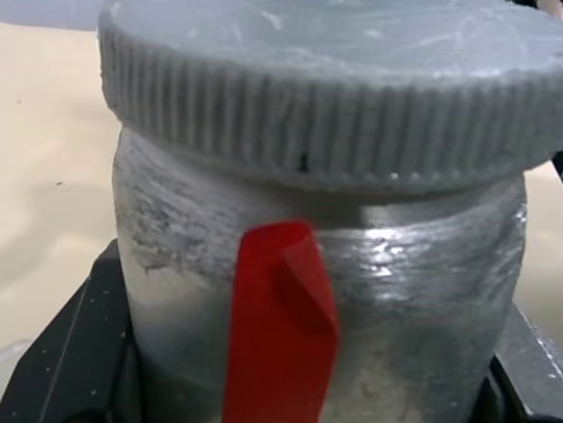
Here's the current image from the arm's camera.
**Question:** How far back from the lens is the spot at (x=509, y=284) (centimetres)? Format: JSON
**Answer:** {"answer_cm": 6}

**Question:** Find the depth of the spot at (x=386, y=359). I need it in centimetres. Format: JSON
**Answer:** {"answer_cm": 6}

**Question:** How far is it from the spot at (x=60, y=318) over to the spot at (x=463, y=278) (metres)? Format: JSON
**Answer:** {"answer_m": 0.05}

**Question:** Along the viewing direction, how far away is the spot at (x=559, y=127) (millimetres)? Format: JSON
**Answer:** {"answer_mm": 58}

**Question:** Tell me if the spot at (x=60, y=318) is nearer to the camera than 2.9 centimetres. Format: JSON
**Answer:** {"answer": false}

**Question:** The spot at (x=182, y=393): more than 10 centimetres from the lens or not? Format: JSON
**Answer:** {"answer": false}

